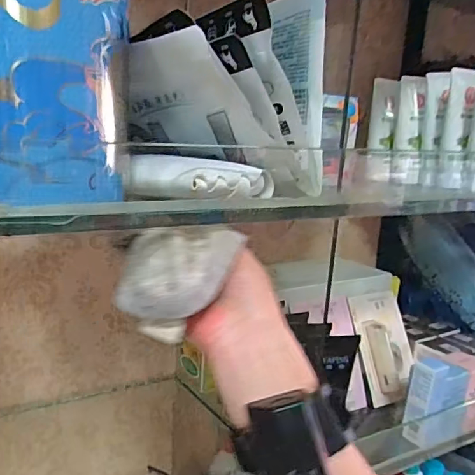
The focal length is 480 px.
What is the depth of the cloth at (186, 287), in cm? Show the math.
Opposite edges: (219, 226), (159, 342)
Physical span ≈ 8.2 cm
Apparent span = √((219 − 159)² + (342 − 226)²) = 131 px
Distance = focal length × physical span / apparent span = 480 × 8.2 / 131 = 30.0 cm
